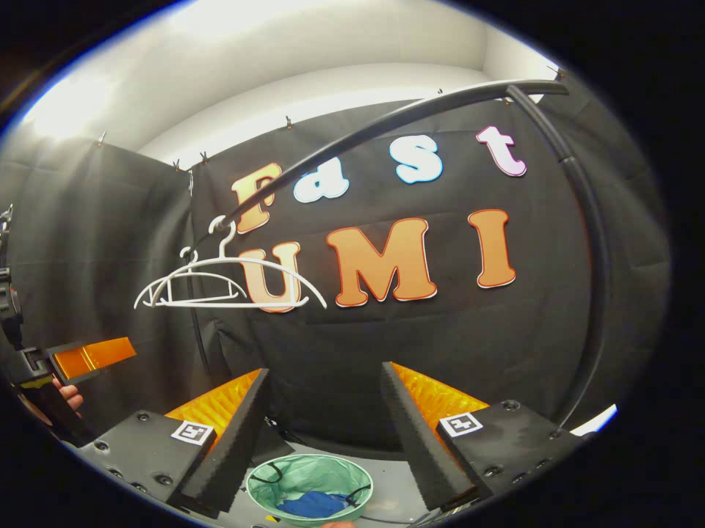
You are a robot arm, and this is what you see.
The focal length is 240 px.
What's the distance from my viewpoint to pixel column 442, row 320? Answer in cm.
=> 80.1 centimetres
i need the depth for pixel column 419, row 262
Answer in cm.
=> 83.4 centimetres
Less than 130 centimetres between the lens and pixel column 276, row 157? Yes or no?
=> yes
Pixel column 196, row 367: less than 50 centimetres from camera? Yes or no?
=> no
Report the depth value at pixel column 440, row 368. Answer in cm.
=> 79.0 centimetres
What depth would a depth sensor at the camera report for pixel column 403, row 317? Answer in cm.
=> 84.0 centimetres
What depth would a depth sensor at the camera report for pixel column 333, row 230? Answer in cm.
=> 93.0 centimetres
need distance pixel column 440, row 368 to pixel column 276, row 157
Answer in cm.
=> 132.1 centimetres
